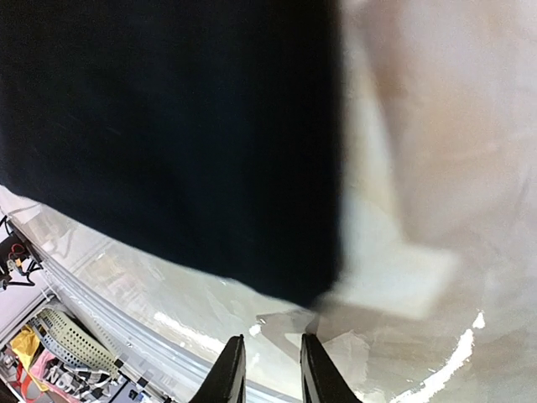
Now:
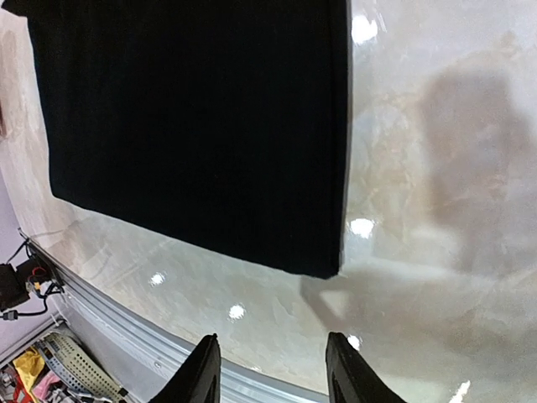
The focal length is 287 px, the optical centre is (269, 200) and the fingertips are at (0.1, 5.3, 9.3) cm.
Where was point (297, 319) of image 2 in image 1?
[241, 320]
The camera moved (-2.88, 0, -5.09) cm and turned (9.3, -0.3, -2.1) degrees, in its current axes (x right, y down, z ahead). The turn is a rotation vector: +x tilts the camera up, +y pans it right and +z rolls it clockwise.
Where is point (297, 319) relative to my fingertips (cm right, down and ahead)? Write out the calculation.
Match in image 1: (241, 320)
Lens distortion: small
Without the rotation = (241, 320) rotated by (-9.3, 0.3, 2.1) degrees = (234, 378)
Disparity in x = 234 − 297 = -63 px
Pixels from centre = 234 − 269 = -35 px
Depth = (focal length × move right − pixels from centre × move ahead) ÷ disparity = (287 × (-2.88) − (-35) × (-5.09)) ÷ (-63) = (-826.56 − 178.15) ÷ (-63) = -1004.71 ÷ (-63) = 15.9 cm
Right of the camera ≈ 1.6 cm
Down from the camera ≈ 7.0 cm
From the fingertips = (right, down, depth) − fingertips = (1.6, 7.0, 15.9) − (0.1, 5.3, 9.3) = (1.5, 1.7, 6.6) cm
Between the fingers? no
